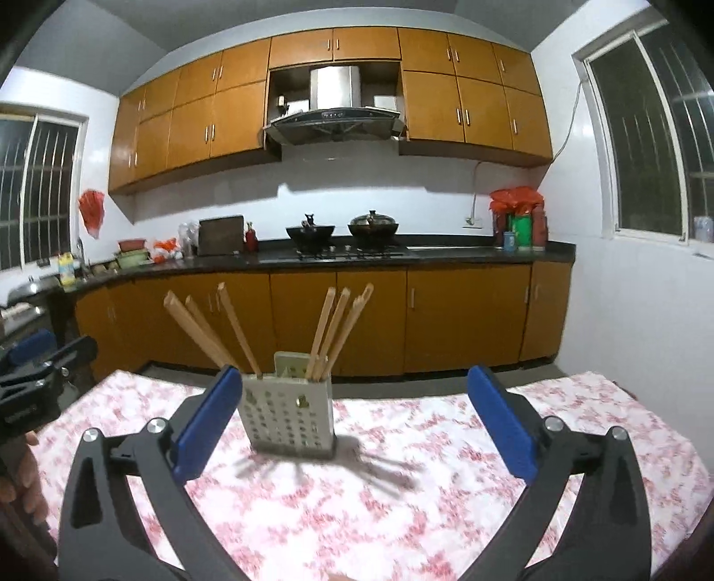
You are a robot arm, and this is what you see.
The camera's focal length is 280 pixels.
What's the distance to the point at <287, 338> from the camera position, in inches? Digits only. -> 61.9
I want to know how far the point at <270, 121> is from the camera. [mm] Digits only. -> 1544
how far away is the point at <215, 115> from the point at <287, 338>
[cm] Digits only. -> 162.2
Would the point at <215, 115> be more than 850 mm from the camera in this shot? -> Yep
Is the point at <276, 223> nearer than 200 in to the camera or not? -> Yep
